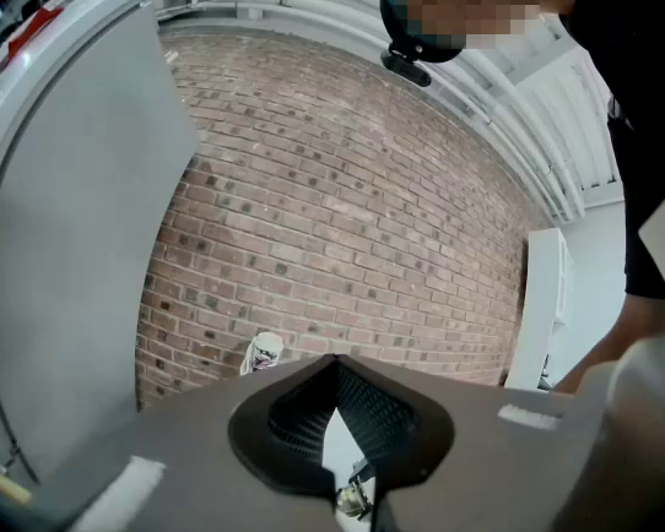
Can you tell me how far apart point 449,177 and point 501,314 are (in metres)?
0.934

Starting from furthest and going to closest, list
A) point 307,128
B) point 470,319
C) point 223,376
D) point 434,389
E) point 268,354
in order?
point 470,319, point 307,128, point 223,376, point 268,354, point 434,389

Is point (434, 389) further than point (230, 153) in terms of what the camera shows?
No

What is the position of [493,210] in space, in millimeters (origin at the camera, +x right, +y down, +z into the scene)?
(1052, -368, 964)

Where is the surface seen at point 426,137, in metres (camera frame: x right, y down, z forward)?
(0.503, -0.691, 0.823)

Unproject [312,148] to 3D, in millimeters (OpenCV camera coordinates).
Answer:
(-78, -455, 652)

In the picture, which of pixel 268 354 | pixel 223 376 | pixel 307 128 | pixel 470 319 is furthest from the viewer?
pixel 470 319

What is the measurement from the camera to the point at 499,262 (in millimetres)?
956

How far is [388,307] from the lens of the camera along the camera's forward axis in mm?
712

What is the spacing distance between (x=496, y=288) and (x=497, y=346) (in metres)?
0.405

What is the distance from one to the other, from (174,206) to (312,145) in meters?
0.553

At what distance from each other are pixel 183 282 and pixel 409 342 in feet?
2.939

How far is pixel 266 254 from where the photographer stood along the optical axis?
59.8 cm

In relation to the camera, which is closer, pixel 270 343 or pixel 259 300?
pixel 270 343

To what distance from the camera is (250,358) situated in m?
0.476

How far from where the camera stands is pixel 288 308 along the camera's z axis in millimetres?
611

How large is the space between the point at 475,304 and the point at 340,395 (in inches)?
43.58

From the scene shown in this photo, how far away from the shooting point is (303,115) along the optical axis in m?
0.646

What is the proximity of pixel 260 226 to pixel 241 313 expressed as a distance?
0.976ft

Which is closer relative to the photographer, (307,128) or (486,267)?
(307,128)

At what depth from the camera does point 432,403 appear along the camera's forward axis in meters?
0.053

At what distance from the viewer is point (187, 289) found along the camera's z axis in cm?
52.1

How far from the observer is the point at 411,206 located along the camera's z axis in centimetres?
76.4
